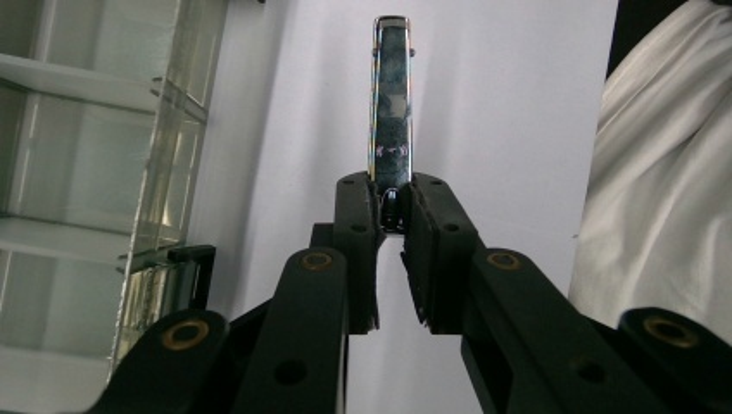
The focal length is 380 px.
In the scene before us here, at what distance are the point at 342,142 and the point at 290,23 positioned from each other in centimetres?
5.0

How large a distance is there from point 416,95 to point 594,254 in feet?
0.471

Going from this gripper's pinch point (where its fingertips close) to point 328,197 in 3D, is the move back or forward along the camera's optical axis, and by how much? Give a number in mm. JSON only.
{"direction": "forward", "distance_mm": 35}

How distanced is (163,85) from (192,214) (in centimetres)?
5.6

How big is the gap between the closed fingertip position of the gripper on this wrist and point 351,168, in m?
0.042

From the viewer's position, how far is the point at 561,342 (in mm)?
48

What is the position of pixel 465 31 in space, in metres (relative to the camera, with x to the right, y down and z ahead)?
(0.040, -0.071, 0.150)

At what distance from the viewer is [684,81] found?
23.5 centimetres

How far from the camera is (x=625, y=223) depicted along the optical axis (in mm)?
213

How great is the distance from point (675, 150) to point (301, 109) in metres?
0.216

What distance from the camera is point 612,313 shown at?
20.4 centimetres

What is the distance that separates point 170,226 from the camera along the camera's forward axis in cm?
13.5

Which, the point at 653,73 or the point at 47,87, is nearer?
the point at 47,87

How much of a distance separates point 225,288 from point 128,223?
0.043 m

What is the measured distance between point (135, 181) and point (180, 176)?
21 millimetres

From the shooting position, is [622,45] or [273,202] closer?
[273,202]

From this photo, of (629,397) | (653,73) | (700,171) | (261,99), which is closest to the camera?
(629,397)

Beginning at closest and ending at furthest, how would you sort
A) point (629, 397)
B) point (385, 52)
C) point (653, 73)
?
point (629, 397) < point (385, 52) < point (653, 73)

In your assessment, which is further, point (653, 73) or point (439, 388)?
point (653, 73)

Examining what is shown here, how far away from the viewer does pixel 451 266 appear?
2.75 inches

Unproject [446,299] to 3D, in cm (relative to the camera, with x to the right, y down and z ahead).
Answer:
(1.5, 1.8, 7.2)

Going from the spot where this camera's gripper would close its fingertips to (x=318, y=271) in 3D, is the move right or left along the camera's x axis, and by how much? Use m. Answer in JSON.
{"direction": "left", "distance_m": 0.018}

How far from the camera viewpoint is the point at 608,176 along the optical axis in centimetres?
22.0

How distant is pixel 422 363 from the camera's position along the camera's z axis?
0.151 metres

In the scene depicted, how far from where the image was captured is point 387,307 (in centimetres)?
15.0

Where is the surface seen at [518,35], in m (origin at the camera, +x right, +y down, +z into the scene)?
(0.062, -0.070, 0.152)

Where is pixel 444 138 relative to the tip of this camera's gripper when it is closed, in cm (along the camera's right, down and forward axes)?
(2.1, -2.9, 3.9)
